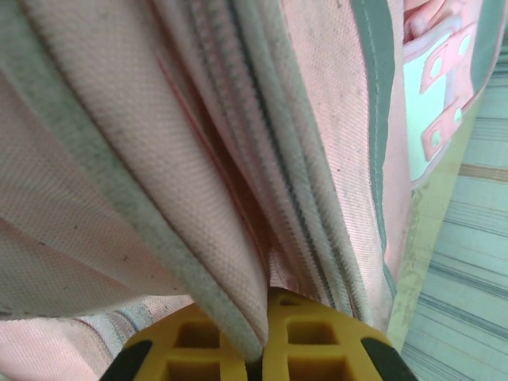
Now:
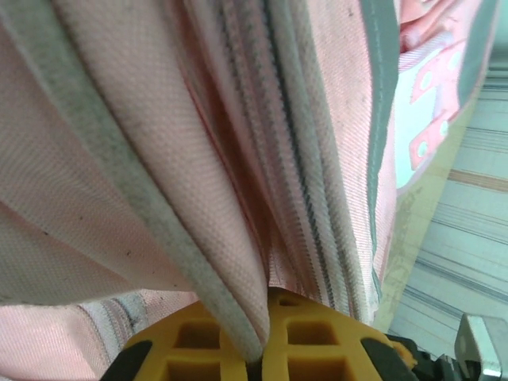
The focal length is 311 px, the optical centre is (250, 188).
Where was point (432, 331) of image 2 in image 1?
[453, 343]
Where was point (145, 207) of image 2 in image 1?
moved
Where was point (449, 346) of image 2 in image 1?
[475, 361]
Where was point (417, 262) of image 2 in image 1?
[430, 266]
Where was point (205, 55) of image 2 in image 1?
moved
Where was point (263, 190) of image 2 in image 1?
moved
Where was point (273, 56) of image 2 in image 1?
moved
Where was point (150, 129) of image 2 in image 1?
moved
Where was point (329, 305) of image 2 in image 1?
moved
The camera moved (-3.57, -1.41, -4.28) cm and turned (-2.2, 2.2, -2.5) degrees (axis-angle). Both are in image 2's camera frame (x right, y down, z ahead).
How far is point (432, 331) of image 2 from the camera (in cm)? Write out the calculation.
Same point in image 1: (453, 343)
Lens distortion: small
Corrected for the turn = (453, 343) rotated by (2.2, -2.2, 2.5) degrees = (427, 333)
Disparity in x = 427 - 432 = -5 px, too small to triangulate
Depth by eye ≈ 69.1 cm
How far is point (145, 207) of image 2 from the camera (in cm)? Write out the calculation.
Same point in image 1: it moved, so can't triangulate
Depth by eye ≈ 4.8 cm
